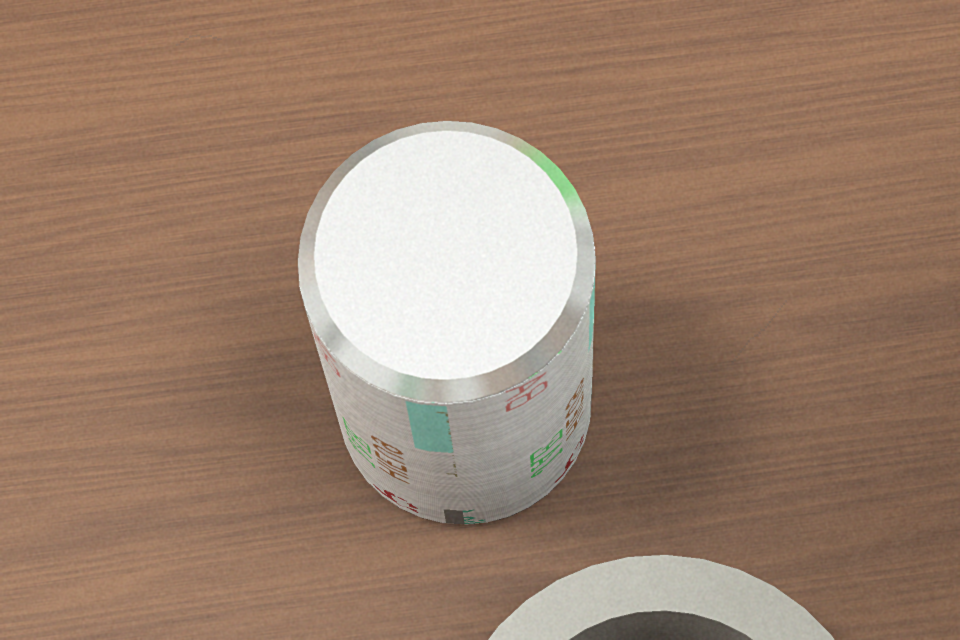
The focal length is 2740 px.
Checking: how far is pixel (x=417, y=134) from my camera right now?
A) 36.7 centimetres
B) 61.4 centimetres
B
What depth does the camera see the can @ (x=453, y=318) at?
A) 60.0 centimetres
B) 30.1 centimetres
A
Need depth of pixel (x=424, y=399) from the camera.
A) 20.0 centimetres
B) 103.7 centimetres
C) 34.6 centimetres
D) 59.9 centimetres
D
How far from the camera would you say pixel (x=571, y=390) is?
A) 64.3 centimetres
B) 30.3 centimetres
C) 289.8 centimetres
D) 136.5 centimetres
A
